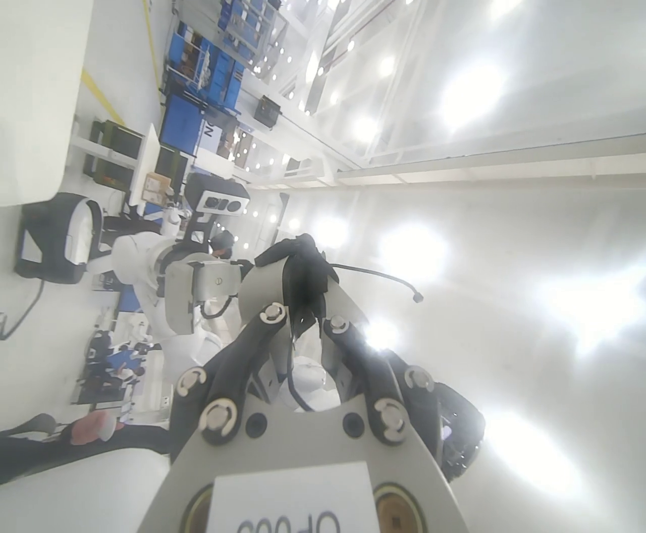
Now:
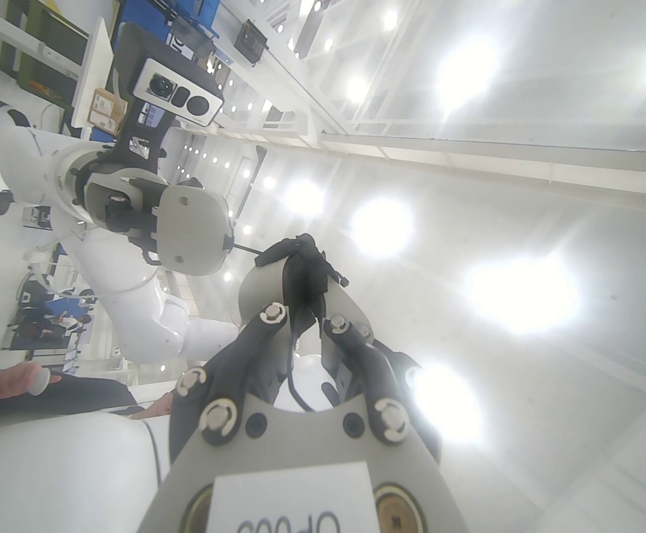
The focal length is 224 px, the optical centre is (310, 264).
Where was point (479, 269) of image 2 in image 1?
[533, 282]
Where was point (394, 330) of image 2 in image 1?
[446, 361]
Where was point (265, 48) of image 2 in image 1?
[279, 114]
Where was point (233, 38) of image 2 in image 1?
[253, 112]
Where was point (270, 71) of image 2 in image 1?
[286, 130]
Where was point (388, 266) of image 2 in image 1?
[425, 290]
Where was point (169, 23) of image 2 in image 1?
[202, 112]
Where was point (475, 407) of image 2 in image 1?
[572, 456]
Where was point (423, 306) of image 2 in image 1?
[474, 330]
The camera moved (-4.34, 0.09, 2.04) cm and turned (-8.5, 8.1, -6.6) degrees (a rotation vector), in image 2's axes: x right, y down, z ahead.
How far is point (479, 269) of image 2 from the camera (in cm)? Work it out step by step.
Same point in image 1: (533, 282)
Lens distortion: small
Without the rotation = (533, 282) rotated by (8.5, -8.1, 6.6) degrees = (475, 269)
Disparity in x = 475 - 479 = -4 px, too small to triangulate
Depth by eye ≈ 401.8 cm
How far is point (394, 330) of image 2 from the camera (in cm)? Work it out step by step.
Same point in image 1: (446, 361)
Lens distortion: small
Without the rotation = (446, 361) rotated by (8.5, -8.1, 6.6) degrees = (392, 330)
Disparity in x = 392 - 394 = -2 px, too small to triangulate
Depth by eye ≈ 463.8 cm
